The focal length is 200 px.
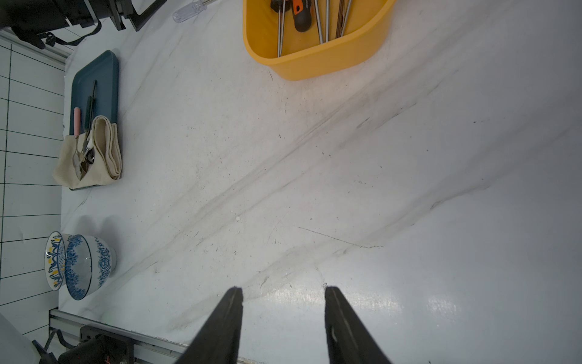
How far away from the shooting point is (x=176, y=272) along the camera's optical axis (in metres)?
0.354

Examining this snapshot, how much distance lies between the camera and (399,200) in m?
0.212

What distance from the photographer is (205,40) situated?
36.3cm

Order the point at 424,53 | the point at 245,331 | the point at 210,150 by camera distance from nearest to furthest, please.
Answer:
the point at 424,53 < the point at 245,331 < the point at 210,150

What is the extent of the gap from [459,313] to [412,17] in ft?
0.913

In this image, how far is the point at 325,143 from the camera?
251mm

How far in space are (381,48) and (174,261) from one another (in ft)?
1.398

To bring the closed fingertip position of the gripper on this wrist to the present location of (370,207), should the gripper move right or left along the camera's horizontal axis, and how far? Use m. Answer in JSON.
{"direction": "right", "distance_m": 0.095}

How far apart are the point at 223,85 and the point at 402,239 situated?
326 millimetres

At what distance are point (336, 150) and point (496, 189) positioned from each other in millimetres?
146

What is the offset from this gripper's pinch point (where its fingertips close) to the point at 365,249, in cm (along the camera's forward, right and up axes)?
(12.8, 8.9, -1.8)

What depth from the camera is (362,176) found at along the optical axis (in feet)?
0.753

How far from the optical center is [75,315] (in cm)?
50.4

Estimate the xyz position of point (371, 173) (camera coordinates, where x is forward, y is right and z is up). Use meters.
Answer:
(0.226, 0.097, 0.010)

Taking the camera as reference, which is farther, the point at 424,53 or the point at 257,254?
the point at 257,254

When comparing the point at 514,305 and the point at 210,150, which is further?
the point at 210,150

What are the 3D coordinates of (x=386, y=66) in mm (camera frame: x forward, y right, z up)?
(226, 114, 120)

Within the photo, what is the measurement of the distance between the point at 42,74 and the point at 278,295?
3.057 feet

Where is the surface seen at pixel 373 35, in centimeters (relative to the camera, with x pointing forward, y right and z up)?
(18.9, 8.3, 12.7)

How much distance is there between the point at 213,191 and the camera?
32.9 cm

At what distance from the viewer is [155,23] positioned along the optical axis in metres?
0.437

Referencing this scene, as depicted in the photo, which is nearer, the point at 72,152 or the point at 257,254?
the point at 257,254

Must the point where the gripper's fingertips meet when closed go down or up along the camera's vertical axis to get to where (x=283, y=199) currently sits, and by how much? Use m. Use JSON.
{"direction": "up", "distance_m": 0.030}

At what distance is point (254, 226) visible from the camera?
0.289 metres

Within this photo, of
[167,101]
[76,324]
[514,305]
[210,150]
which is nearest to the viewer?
[514,305]

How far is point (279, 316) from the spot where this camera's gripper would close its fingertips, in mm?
201

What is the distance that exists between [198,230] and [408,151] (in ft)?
1.038
